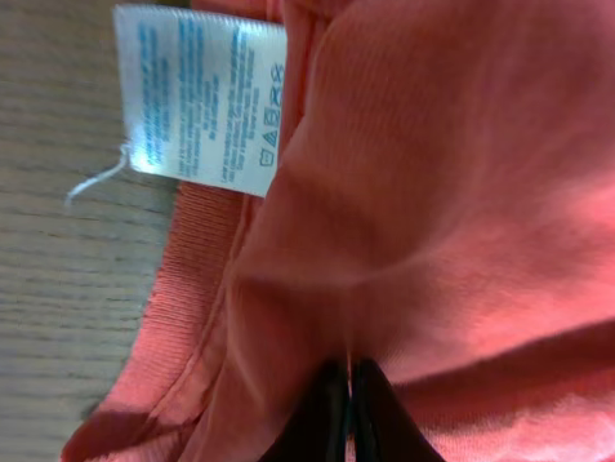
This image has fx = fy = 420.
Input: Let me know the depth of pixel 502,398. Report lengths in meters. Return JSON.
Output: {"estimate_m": 0.111}
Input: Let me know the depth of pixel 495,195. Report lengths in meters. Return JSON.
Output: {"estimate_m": 0.087}
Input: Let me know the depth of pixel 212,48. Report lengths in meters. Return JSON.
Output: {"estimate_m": 0.082}
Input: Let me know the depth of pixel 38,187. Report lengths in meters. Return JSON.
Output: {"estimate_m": 0.096}
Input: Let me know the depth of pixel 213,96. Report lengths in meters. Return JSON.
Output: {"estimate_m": 0.085}
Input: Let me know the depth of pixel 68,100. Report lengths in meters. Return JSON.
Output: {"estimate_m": 0.090}
